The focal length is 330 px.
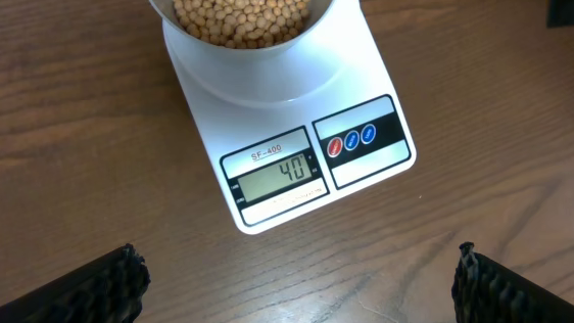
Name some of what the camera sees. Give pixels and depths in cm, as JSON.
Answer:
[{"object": "scale", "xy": [376, 72], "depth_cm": 25.6}]

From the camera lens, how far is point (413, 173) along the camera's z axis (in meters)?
0.28

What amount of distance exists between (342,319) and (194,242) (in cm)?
13.0

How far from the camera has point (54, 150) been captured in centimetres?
25.2

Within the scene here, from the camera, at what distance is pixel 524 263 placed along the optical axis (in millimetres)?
279

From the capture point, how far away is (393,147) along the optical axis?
0.26 metres

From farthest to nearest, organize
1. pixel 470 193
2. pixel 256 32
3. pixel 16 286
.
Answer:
pixel 470 193
pixel 16 286
pixel 256 32

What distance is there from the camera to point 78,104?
0.26 meters

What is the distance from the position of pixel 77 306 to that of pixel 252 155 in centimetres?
17.4

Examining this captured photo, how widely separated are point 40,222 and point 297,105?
0.20 metres

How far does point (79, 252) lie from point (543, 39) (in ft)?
1.44

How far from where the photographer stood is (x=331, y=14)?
23.9cm

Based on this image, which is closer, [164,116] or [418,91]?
[164,116]

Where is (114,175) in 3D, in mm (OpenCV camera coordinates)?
(-129, 10, 254)

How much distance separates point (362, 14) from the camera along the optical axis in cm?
25.9

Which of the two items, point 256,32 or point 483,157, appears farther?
point 483,157

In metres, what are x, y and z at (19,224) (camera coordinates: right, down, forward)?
(-0.191, 0.045, 0.246)

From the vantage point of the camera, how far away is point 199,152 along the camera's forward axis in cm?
26.2
